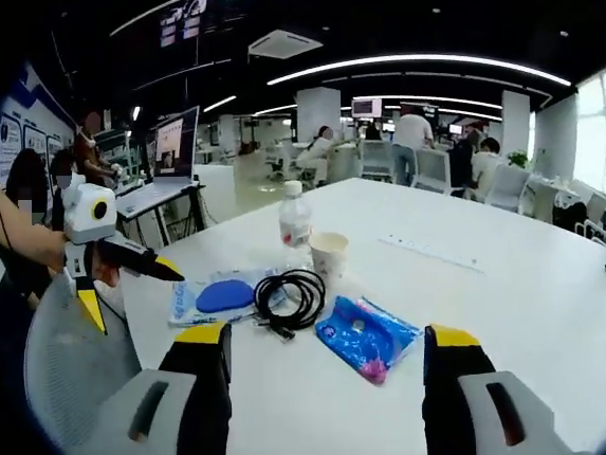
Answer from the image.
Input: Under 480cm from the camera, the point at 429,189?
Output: yes
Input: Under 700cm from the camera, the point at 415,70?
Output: yes
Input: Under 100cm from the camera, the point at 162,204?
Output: yes
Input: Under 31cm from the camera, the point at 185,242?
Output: no
